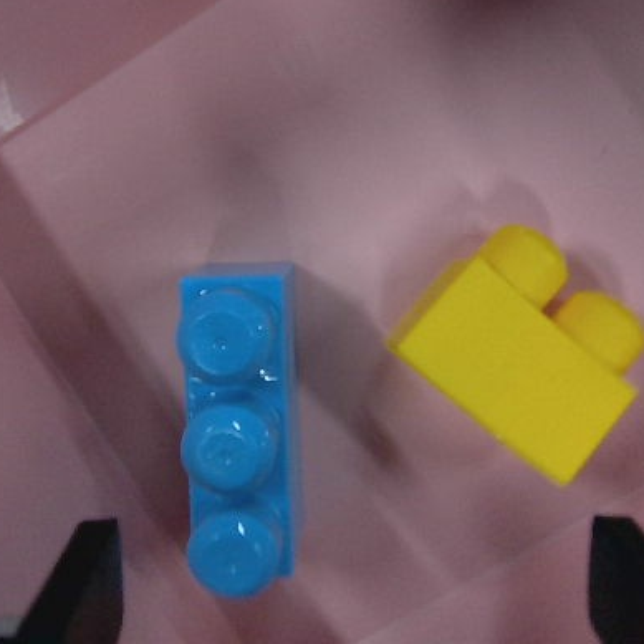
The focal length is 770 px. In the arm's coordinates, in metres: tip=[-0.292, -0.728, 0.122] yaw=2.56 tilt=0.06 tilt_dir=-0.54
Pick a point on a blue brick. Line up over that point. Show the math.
Blue brick: at (237, 308)
Going straight down, the gripper lands at: (352, 371)
Error right in the image ≈ -0.033 m
Error up in the image ≈ 0.034 m
Image right, in the arm's axes = (cos(yaw), sin(yaw)) = (cos(2.56), sin(2.56)) = (-0.836, 0.549)
Image up, in the arm's axes = (-sin(yaw), cos(yaw)) = (-0.549, -0.836)
Move = error right * image right + error up * image up = -0.033 * (-0.836, 0.549) + 0.034 * (-0.549, -0.836) = (0.009, -0.047) m
Goal = tip + move = (-0.292, -0.728) + (0.009, -0.047) = (-0.283, -0.775) m
Length of the move = sqrt(0.009^2 + (-0.047)^2) = 0.048 m
Already lined up (within 0.02 m)? 0.048 >= 0.02, so no
